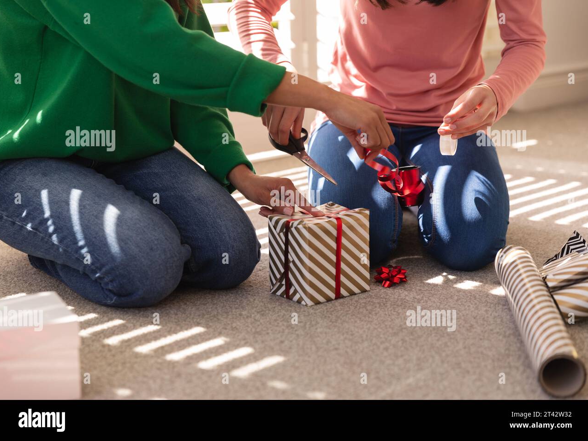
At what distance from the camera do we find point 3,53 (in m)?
1.13

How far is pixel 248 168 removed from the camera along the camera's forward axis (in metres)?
1.33

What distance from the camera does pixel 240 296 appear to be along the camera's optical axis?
4.03 feet

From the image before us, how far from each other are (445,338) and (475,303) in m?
0.16

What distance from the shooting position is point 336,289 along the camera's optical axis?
1.20 m

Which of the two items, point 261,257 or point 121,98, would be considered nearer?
point 121,98

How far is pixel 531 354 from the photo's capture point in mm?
958

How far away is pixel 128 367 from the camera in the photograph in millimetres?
977

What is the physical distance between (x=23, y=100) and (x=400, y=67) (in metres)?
0.74

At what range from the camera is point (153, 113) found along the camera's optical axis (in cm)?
127

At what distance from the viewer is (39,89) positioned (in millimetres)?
1141

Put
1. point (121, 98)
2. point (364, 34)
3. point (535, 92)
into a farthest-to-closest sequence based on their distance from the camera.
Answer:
point (535, 92)
point (364, 34)
point (121, 98)

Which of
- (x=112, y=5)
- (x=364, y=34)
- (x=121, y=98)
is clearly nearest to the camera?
(x=112, y=5)

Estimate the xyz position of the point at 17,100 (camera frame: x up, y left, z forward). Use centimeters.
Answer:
(20, 45, 114)

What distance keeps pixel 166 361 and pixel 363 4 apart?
2.75 ft

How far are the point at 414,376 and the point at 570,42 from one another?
2674mm

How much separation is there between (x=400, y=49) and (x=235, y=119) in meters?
0.99

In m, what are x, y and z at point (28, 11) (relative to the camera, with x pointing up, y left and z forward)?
(0.33, 0.42, 1.09)

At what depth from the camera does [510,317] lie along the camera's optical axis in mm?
1126

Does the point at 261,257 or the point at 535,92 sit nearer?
the point at 261,257

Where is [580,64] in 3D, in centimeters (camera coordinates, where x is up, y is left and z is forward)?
(72, -133, 322)

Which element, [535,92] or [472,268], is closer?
[472,268]

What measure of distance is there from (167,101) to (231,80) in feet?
1.01
